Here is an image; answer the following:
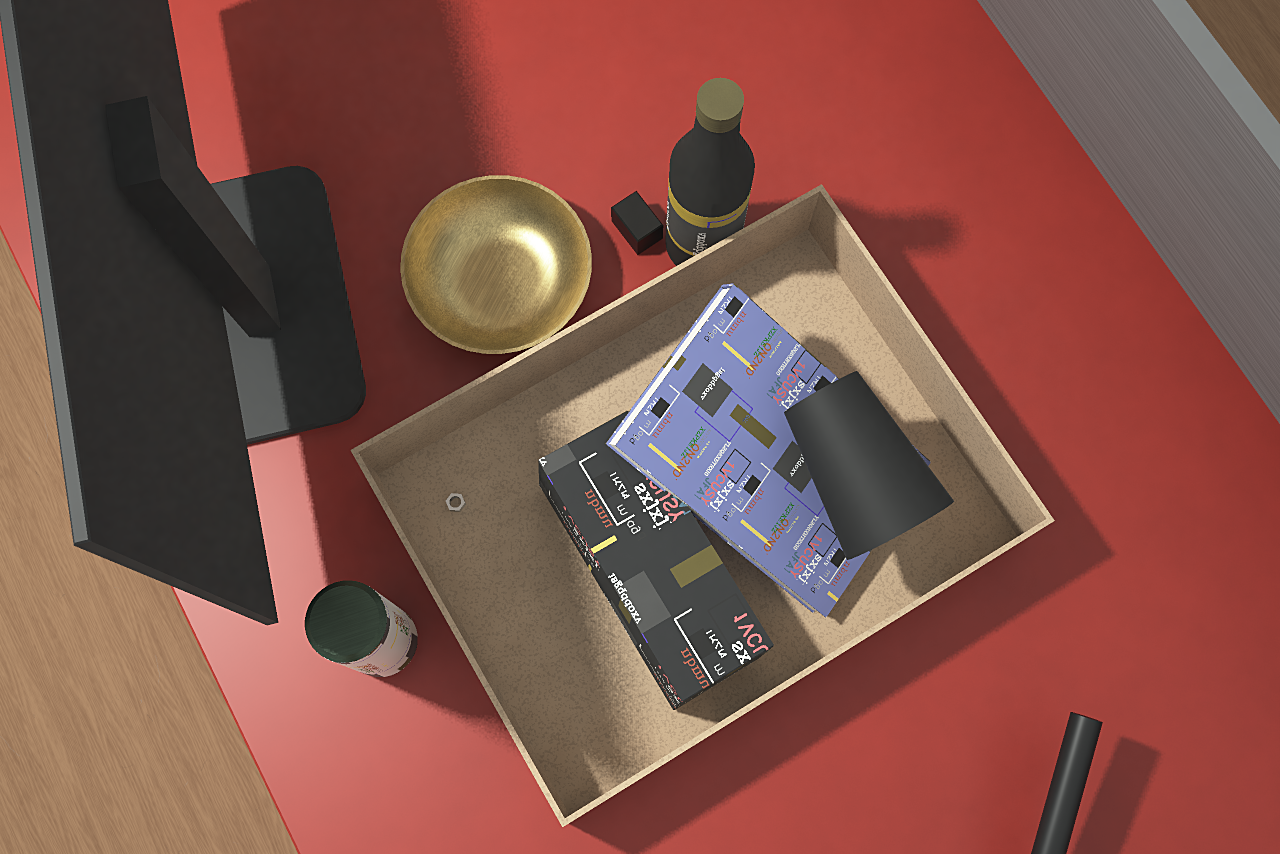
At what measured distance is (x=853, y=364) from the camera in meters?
1.033

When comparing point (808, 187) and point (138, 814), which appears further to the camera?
point (138, 814)

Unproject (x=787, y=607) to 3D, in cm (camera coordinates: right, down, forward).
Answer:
(11.0, 13.4, 98.4)

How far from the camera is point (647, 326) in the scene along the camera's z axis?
1041mm

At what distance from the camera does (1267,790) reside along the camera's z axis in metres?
0.955

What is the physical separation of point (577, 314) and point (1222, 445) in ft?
1.675

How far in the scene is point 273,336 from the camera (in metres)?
1.030

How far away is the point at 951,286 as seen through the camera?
105.3 centimetres

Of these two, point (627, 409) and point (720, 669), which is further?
point (627, 409)

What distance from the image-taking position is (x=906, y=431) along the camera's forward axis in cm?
102.0

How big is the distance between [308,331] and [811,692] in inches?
18.65

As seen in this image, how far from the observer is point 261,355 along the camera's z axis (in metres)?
1.026

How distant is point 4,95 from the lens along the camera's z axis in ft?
3.590

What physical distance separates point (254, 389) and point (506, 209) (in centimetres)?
24.2

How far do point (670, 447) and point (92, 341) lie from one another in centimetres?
39.2

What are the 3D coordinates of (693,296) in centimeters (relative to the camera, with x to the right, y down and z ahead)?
(4.2, -10.3, 104.7)

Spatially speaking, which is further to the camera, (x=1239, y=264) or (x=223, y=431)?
(x=1239, y=264)
